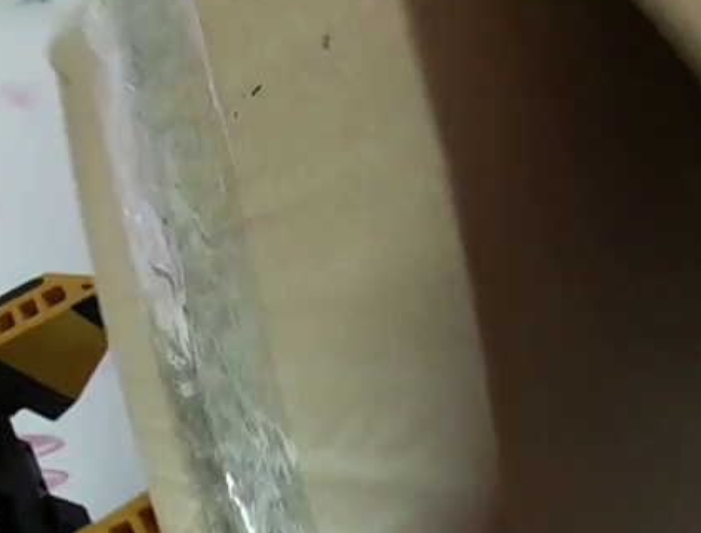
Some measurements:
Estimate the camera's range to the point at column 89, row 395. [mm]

about 678 mm

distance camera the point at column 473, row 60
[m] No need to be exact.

about 0.09 m

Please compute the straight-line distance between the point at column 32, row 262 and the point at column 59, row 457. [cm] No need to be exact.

about 20 cm

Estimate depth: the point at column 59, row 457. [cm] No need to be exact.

about 66 cm

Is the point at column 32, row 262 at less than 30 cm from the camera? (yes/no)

no

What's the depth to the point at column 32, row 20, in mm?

about 691 mm

